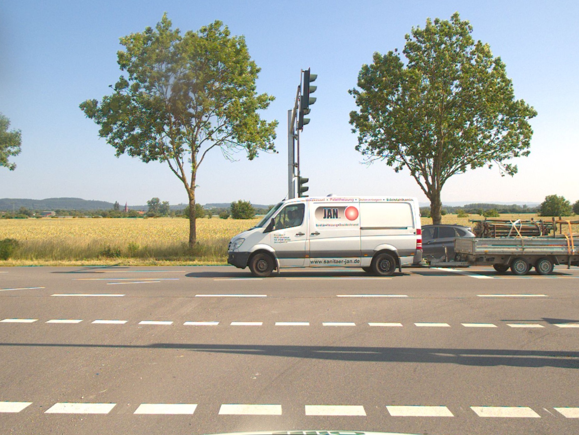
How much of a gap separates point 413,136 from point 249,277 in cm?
1853

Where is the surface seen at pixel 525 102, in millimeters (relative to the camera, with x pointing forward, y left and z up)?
(32376, -13106, 6081)

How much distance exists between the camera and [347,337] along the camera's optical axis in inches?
309

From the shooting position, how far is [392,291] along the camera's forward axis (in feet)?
42.8

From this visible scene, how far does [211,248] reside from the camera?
3287cm

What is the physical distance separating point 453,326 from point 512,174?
27019 millimetres

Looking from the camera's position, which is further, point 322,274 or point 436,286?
point 322,274

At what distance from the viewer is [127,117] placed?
29.4m

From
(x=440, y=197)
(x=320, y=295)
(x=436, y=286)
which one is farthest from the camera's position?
(x=440, y=197)

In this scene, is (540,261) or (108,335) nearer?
(108,335)

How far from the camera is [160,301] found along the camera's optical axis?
11.3 metres

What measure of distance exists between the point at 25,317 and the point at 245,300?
3.97 meters

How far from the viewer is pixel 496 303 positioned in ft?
36.5

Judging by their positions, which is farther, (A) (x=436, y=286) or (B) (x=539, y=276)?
(B) (x=539, y=276)

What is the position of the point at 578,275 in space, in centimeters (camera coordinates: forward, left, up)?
(1712, -845, -161)

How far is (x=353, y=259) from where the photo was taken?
56.5 feet

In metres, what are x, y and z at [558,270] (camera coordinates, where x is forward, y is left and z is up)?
(17.72, -8.15, -1.53)

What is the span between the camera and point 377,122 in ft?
124

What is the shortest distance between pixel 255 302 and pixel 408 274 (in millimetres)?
7786

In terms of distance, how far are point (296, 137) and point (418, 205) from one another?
8439 millimetres

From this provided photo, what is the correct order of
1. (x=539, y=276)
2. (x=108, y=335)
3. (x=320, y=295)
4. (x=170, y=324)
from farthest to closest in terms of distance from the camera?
(x=539, y=276) > (x=320, y=295) > (x=170, y=324) > (x=108, y=335)

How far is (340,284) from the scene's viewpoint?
14.7 m

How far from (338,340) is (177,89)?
949 inches
